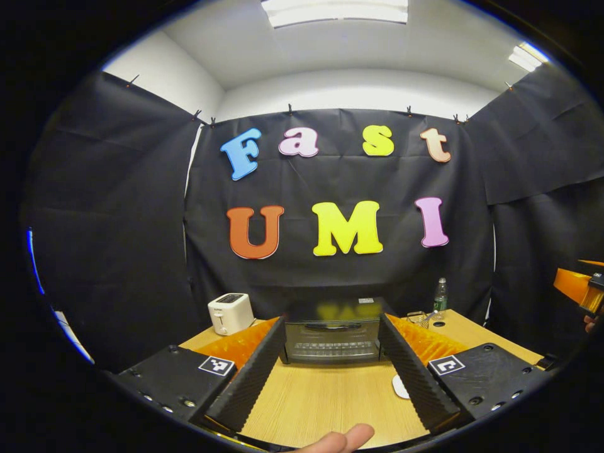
### In this picture, how far from the camera is the surface at (264, 229)?
95.6 cm

### What's the depth of the surface at (393, 350) in this frame?
9.3 cm

### Tell me if the surface at (263, 333) is beyond 20 cm from the camera. Return a boolean.
False

